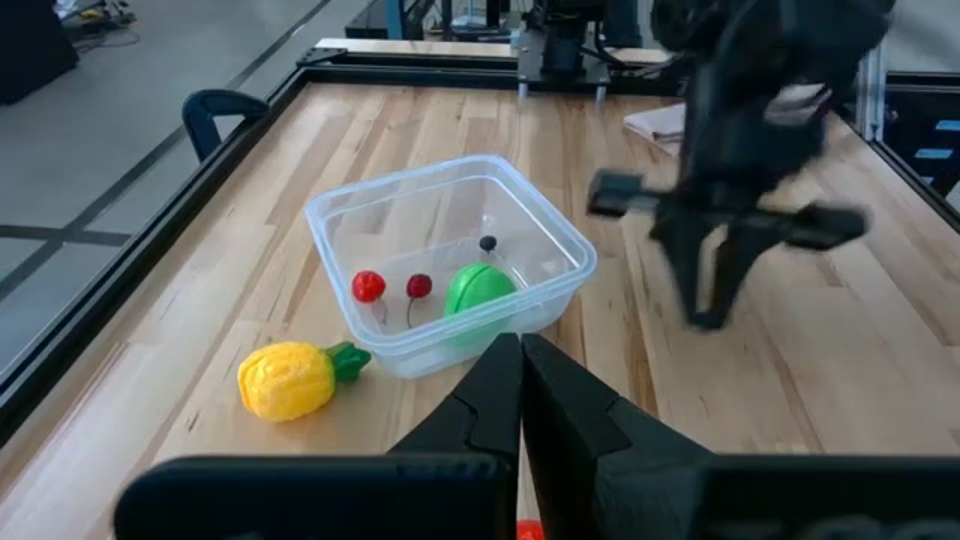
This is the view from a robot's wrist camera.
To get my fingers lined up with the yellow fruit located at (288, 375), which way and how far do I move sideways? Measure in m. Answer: left by 0.127
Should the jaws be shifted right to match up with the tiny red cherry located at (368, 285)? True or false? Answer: False.
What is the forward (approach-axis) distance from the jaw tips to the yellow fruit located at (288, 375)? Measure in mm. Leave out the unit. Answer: 154
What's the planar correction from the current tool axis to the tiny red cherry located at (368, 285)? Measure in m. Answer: left by 0.098 and down by 0.077
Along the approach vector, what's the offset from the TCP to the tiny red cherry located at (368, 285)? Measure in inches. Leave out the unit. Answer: 9.6
